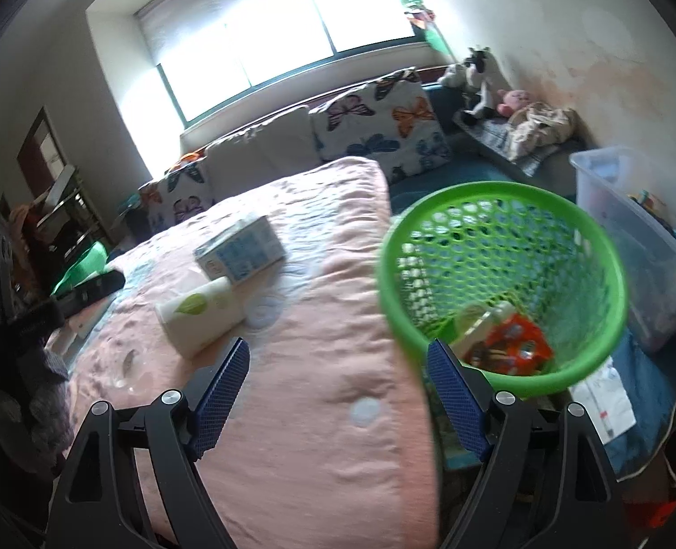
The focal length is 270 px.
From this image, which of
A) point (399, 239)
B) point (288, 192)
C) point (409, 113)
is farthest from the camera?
point (409, 113)

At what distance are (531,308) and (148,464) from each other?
1.795 ft

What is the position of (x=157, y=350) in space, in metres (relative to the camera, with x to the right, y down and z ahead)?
(-0.244, 0.104, 0.304)

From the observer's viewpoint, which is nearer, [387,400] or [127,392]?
[387,400]

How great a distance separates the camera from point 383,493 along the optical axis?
127mm

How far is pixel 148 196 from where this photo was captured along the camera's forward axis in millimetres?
1253

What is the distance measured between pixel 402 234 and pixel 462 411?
0.789ft

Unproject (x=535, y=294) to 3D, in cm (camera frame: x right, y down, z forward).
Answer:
(30.3, 3.2, 34.0)

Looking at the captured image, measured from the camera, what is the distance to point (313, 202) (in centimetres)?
46.9

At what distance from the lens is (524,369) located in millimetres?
274

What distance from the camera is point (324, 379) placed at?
8.14 inches

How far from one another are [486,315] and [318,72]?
6.321ft

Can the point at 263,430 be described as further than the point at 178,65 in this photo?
No

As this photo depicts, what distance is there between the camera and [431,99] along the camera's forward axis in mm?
1067

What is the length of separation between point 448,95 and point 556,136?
667 millimetres

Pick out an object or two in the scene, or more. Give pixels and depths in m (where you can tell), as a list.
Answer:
- clear plastic bin (630,235)
- orange wrapper (510,349): 0.300 m
- green mesh basket (505,284)

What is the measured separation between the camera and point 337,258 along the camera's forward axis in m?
0.313

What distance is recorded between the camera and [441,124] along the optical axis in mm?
1121
